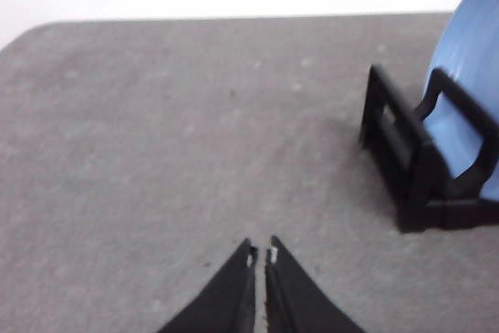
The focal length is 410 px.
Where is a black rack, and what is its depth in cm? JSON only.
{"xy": [432, 199], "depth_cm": 29.3}
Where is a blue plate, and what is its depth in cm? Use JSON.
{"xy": [489, 46], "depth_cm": 35.3}
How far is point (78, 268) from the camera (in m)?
0.279
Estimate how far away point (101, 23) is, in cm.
69.8
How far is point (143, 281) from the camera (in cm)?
26.9
